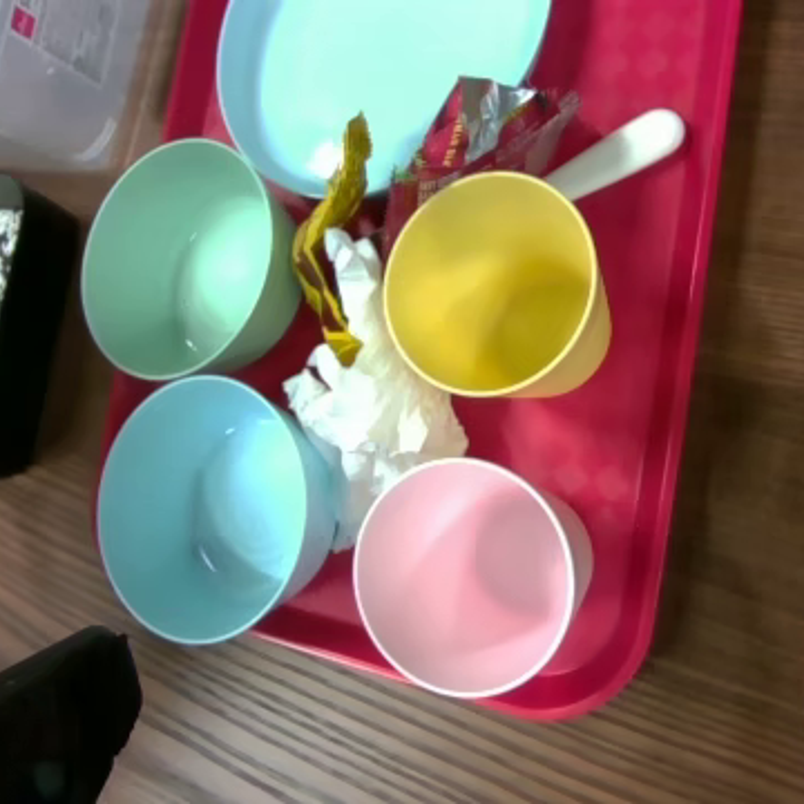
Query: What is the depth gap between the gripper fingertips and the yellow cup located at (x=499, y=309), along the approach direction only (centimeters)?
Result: approximately 22.7 cm
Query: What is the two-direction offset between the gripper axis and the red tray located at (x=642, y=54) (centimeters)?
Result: right 7.5 cm, up 7.8 cm
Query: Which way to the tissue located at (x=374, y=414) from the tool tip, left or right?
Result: left
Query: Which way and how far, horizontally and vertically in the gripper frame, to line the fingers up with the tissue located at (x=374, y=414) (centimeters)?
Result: left 3.9 cm, down 5.5 cm
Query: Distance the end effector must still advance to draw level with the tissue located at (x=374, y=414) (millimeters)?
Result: approximately 191 mm
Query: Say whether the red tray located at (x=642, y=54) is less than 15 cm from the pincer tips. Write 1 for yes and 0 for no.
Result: 0
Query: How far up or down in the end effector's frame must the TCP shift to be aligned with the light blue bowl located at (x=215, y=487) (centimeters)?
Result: down 12.6 cm
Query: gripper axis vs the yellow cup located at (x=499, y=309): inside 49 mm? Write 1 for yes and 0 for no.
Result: 1
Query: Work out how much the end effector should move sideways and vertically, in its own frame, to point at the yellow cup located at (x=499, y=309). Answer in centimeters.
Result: right 1.2 cm, down 2.2 cm
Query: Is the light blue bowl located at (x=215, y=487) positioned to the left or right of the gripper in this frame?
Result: left
